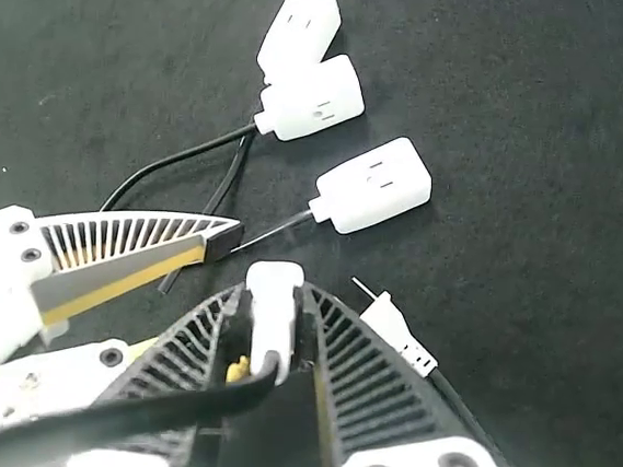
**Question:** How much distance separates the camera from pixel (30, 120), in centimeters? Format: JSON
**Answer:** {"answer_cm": 30.7}

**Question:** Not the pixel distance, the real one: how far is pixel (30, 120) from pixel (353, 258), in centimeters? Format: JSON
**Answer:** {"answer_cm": 22.4}

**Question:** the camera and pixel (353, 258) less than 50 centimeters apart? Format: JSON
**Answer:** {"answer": true}

